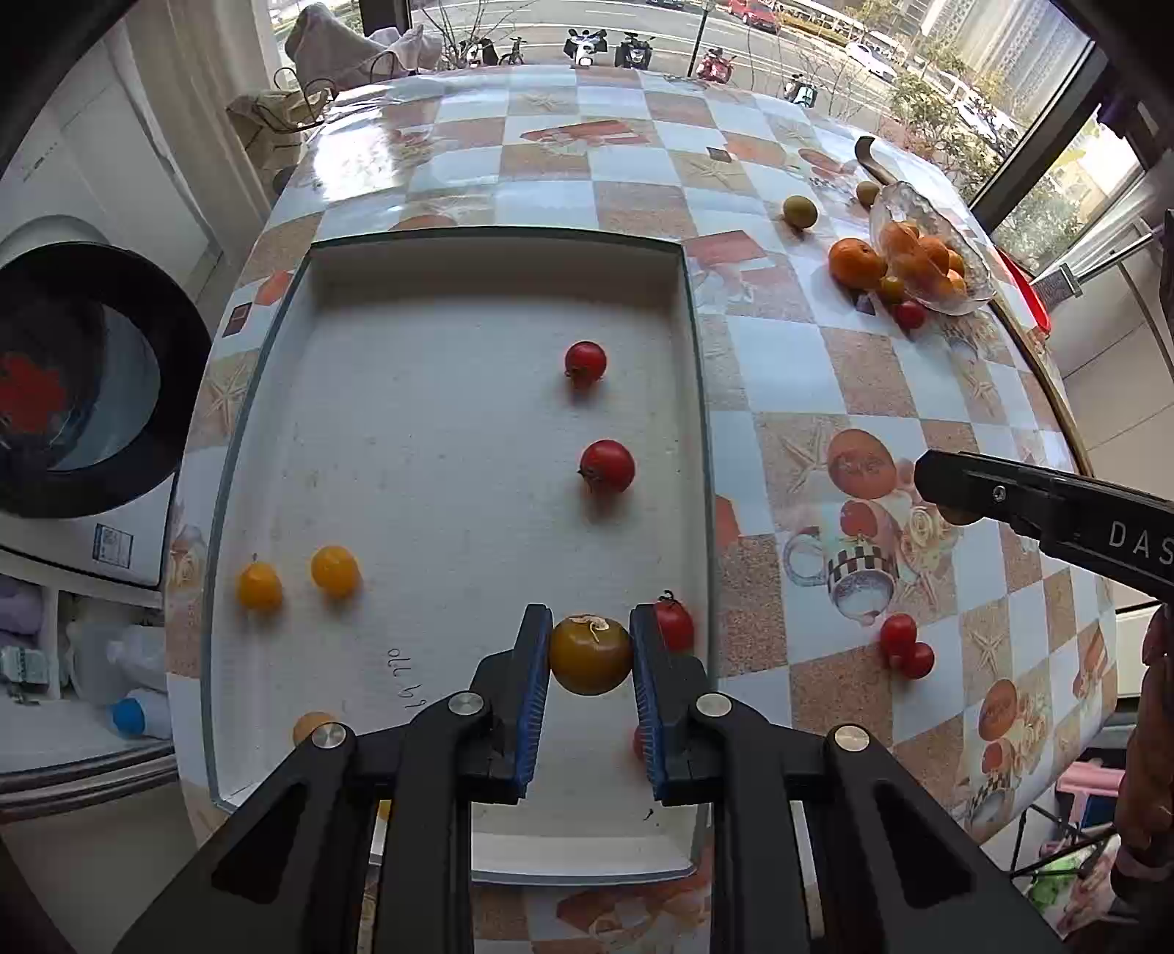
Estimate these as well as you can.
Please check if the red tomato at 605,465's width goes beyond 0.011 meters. Yes
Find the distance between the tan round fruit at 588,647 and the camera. 0.107 meters from the camera.
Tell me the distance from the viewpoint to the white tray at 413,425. About 0.196 meters from the camera.
